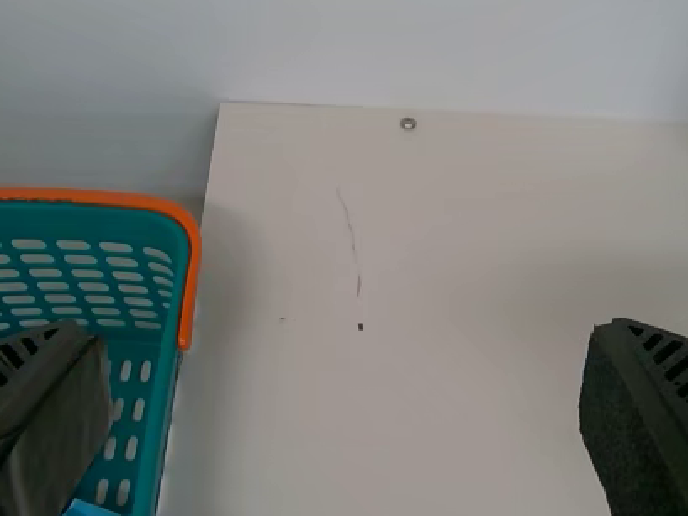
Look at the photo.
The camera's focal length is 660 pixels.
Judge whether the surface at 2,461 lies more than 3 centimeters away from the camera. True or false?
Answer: True
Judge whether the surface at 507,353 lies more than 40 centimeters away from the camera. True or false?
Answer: True
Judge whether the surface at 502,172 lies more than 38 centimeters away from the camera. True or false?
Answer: True
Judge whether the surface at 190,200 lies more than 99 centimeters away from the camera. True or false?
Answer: False
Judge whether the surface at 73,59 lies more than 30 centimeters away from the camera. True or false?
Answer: True
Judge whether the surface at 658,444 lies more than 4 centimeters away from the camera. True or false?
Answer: True
